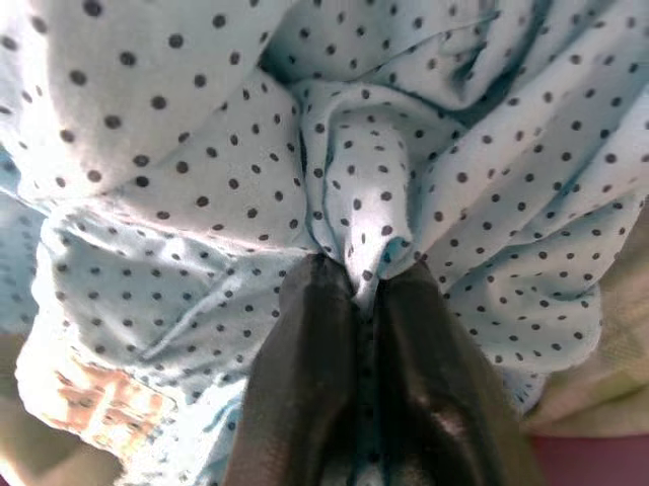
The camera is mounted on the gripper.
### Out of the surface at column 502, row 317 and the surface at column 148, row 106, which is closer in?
The surface at column 148, row 106.

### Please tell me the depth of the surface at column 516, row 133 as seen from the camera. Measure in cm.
~8.4 centimetres.

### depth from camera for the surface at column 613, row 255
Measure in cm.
~10.3 centimetres.

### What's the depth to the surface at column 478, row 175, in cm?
~8.5 centimetres.

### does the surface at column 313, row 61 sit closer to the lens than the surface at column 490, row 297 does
Yes.

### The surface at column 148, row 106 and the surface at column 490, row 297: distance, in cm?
~9.1 centimetres.

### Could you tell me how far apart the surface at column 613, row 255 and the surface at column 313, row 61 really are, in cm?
~8.7 centimetres.

